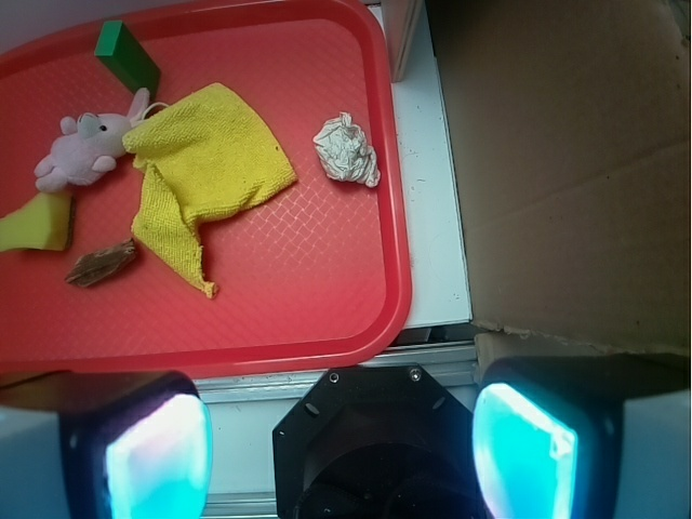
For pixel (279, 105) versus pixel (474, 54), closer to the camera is pixel (474, 54).
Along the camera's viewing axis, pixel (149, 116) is 0.286 m out.
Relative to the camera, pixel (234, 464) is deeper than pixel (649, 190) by 0.161 m.
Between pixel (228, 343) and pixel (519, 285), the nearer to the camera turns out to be pixel (519, 285).
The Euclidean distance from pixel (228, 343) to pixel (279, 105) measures 0.197 m.
